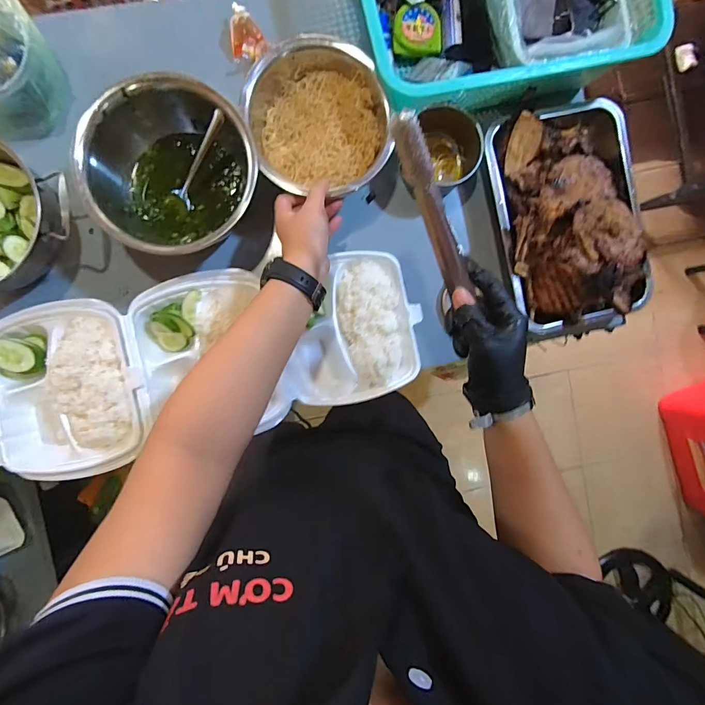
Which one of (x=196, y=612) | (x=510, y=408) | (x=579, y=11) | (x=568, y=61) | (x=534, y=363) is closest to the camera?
(x=196, y=612)

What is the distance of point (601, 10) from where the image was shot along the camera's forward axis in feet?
1.677

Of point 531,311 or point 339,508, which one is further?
point 531,311

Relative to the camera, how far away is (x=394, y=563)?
0.237 metres

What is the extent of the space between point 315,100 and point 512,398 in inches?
18.06

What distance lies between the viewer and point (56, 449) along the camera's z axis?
51.2 centimetres

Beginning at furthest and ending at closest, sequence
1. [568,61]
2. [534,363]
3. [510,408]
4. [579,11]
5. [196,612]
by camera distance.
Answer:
[534,363], [579,11], [568,61], [510,408], [196,612]

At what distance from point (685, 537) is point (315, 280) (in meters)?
2.077

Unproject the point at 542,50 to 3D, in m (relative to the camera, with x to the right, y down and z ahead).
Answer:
(0.246, -0.391, 0.481)

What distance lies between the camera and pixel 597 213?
1.618 ft

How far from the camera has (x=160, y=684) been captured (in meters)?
0.177

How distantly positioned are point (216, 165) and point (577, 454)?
5.418 feet

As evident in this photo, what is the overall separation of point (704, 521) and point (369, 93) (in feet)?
7.566

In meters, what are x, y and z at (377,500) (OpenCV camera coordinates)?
(0.020, 0.119, 0.298)

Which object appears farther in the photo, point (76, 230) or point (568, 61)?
point (76, 230)

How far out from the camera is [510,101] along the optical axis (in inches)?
20.60

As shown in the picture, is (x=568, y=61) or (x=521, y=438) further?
(x=568, y=61)

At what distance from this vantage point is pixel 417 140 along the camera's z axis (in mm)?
303

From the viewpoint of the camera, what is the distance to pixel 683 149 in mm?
1383

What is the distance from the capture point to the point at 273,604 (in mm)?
217

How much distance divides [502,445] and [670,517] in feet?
5.874

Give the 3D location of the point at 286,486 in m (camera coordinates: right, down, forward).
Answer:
(-0.064, 0.129, 0.361)

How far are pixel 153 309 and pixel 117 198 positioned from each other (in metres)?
0.150
